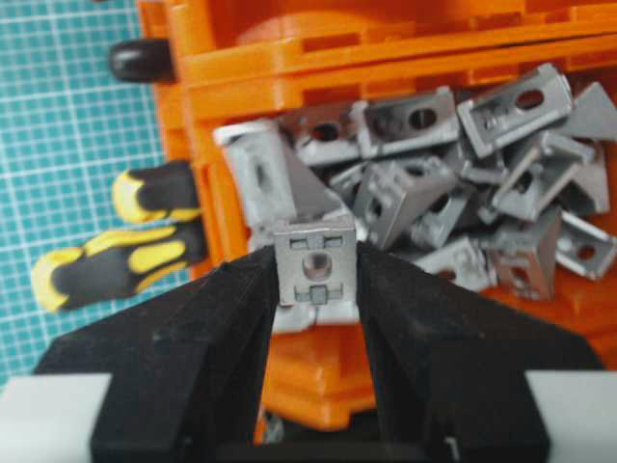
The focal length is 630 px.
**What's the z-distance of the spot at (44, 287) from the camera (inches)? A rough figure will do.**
11 in

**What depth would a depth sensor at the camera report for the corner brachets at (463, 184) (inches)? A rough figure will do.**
9 in

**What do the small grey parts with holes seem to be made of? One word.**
Metal

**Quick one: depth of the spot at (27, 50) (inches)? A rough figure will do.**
16 in

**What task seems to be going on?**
Picking a bracket from a bin

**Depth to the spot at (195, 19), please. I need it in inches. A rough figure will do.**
8 in

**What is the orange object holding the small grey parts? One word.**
Bin

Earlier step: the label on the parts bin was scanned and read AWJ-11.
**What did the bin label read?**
The bin label read AWJ-11.

